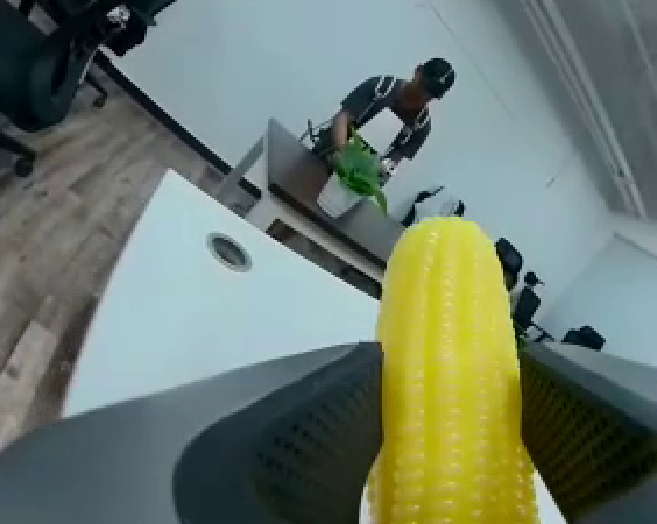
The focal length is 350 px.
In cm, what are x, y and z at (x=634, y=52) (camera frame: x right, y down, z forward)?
(301.6, -203.8, 220.3)

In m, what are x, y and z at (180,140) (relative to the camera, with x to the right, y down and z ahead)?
(-1.176, -0.868, 2.679)

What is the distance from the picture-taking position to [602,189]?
357.8 cm

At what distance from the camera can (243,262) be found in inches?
19.56

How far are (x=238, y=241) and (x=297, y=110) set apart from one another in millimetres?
2453

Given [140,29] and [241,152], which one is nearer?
[140,29]

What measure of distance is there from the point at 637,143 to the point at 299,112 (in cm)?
391.4

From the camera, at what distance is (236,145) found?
2.78m

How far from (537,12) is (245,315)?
10.255 feet

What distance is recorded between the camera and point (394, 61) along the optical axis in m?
2.56

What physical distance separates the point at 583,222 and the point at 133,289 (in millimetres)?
4875

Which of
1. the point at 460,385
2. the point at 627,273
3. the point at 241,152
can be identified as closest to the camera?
the point at 460,385

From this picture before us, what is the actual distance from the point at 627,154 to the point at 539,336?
2587mm

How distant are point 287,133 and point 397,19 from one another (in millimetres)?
1765

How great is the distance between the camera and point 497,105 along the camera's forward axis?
9.358ft

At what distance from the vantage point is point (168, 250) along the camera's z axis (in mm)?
398

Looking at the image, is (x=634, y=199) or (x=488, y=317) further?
(x=634, y=199)

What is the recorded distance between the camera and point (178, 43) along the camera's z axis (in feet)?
7.58

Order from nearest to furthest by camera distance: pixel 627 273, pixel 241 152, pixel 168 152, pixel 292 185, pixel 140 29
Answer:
pixel 292 185, pixel 140 29, pixel 168 152, pixel 241 152, pixel 627 273

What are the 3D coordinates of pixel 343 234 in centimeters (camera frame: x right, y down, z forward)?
(4.0, -7.6, 99.7)

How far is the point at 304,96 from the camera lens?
103.85 inches

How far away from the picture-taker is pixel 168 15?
7.194 ft
